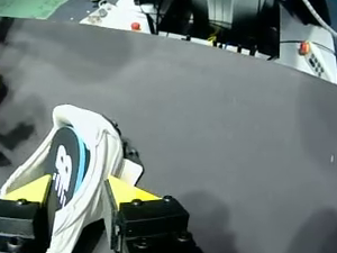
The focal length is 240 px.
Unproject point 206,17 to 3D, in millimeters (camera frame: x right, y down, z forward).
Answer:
(133, -321, 675)

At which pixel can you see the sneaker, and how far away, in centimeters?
[78, 149], 19.9 centimeters

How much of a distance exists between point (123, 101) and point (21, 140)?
0.168m

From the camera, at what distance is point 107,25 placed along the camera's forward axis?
2.461ft

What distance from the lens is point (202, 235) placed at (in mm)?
243

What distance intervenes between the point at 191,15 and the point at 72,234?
752 millimetres

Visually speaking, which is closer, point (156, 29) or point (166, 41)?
point (166, 41)

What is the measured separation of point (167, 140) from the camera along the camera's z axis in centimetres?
30.0

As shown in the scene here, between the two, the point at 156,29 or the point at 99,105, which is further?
the point at 156,29

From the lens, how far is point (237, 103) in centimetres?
31.4

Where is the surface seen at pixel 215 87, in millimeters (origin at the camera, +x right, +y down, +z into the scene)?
(67, -52, 330)

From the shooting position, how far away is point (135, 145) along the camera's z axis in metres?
0.300

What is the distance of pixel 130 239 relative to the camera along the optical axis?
7.8 cm

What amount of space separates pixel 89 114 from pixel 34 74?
25.3cm

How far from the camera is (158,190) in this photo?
0.887 ft

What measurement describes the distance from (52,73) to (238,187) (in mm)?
348

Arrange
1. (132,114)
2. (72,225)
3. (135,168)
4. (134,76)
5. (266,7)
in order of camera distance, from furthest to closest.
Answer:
(266,7) → (134,76) → (132,114) → (135,168) → (72,225)

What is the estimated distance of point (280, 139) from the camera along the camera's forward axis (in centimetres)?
28.4
